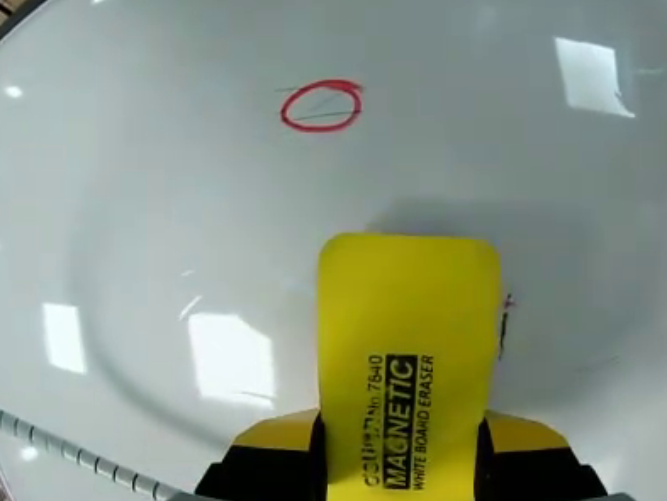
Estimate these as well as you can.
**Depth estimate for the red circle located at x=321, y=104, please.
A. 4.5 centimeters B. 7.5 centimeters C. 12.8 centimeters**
C

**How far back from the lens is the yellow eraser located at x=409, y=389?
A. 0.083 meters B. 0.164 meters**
A

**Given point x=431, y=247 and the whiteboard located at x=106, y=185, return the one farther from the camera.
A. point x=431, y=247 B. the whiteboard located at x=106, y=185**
B

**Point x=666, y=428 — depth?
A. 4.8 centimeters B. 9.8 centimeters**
B

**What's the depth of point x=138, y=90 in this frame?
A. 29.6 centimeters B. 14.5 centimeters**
B

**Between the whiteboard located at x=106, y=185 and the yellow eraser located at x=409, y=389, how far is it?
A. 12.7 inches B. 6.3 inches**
B

